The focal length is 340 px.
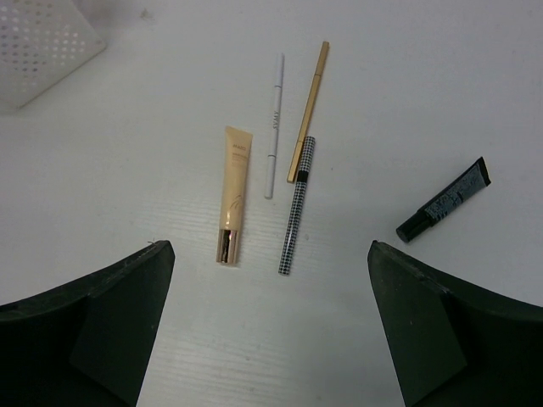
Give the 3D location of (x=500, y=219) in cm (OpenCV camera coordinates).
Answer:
(19.9, 1.5, 28.3)

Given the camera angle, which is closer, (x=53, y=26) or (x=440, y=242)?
(x=440, y=242)

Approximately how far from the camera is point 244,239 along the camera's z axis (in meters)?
0.300

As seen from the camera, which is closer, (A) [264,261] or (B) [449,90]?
(A) [264,261]

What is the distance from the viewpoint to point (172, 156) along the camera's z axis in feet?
1.069

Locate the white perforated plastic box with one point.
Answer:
(38,43)

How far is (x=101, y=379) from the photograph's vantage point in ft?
0.289

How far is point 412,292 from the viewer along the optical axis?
3.95 inches

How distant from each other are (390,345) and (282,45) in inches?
12.24

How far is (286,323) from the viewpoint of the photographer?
0.280 m

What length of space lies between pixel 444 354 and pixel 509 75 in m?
0.335

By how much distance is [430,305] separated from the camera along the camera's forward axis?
89mm

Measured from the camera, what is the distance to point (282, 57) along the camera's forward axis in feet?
1.112

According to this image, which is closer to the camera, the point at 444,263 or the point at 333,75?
the point at 444,263

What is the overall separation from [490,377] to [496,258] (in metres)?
0.258

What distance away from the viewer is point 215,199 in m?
0.312

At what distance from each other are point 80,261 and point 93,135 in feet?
0.419

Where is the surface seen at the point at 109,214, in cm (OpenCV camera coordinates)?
(-15.2, 1.1, 31.8)
